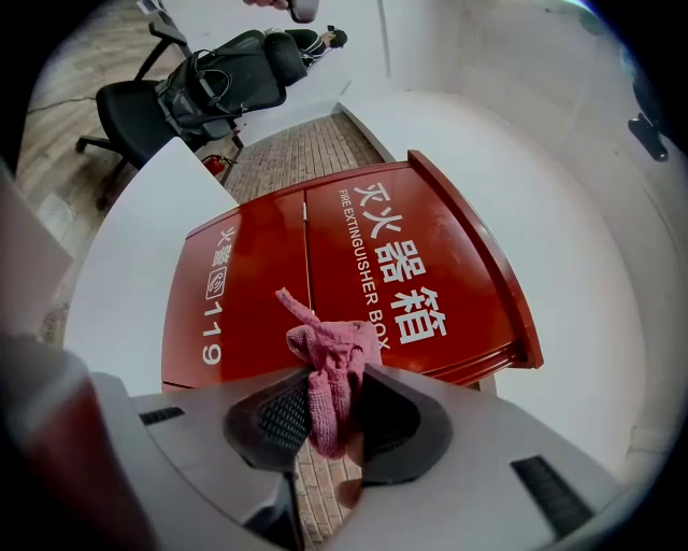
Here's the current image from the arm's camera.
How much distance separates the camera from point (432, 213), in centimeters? 17.4 centimeters
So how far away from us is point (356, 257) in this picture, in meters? 0.172 meters
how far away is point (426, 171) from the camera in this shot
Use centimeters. 20.4 centimeters
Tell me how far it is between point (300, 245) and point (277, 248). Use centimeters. 3.3 centimeters
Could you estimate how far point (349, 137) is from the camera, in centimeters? 111.6 centimeters
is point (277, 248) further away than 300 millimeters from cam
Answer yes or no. no
